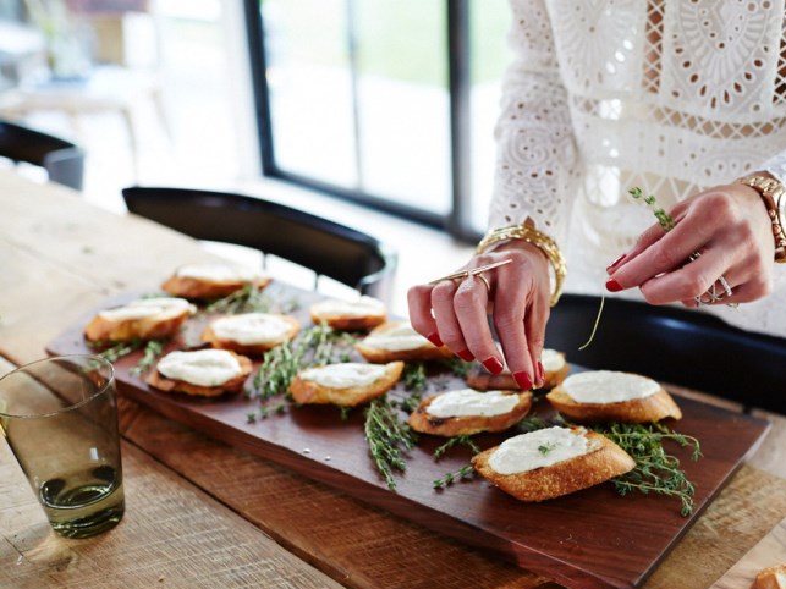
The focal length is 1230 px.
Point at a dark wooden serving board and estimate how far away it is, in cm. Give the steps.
Location: (473, 506)
Opposite edges: (53, 350), (688, 526)
Span in the image = sqrt((688 - 53)**2 + (526 - 350)**2) = 659 px
True span ~ 41.3 cm
Depth = focal length * true span / span in the image = 1230 * 41.3 / 659 = 77.1 cm
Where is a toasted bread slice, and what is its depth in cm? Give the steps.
Location: (551, 462)
Opposite edges: (476, 469), (630, 456)
Span in the image = sqrt((630 - 476)**2 + (469 - 456)**2) = 155 px
True span ~ 9.7 cm
Depth = focal length * true span / span in the image = 1230 * 9.7 / 155 = 77.0 cm
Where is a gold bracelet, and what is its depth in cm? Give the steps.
Location: (536, 241)
Opposite edges: (494, 229), (566, 273)
Span in the image = sqrt((566 - 494)**2 + (273 - 229)**2) = 84 px
True span ~ 6.2 cm
Depth = focal length * true span / span in the image = 1230 * 6.2 / 84 = 90.8 cm
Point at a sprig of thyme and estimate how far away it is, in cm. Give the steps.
Location: (653, 461)
Opposite edges: (611, 423), (694, 502)
Span in the image = sqrt((694 - 611)**2 + (502 - 423)**2) = 115 px
True span ~ 7.4 cm
Depth = focal length * true span / span in the image = 1230 * 7.4 / 115 = 79.1 cm
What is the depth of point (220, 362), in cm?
90.9
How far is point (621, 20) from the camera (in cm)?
95.1
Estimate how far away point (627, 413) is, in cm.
83.4
